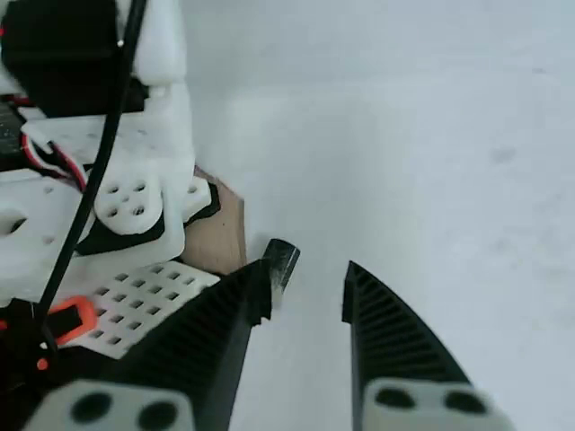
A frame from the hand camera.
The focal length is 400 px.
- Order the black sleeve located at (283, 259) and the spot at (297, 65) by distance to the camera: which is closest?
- The black sleeve located at (283, 259)
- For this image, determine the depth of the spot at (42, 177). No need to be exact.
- 0.16 meters
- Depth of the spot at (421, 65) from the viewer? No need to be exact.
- 0.28 meters
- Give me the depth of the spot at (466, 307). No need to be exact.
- 0.22 meters
